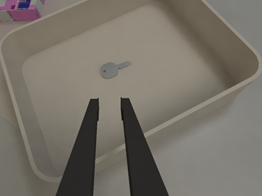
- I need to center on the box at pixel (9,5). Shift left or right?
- Pretty sure it's left.
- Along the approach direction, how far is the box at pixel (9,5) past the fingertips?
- Estimated 22.5 cm.
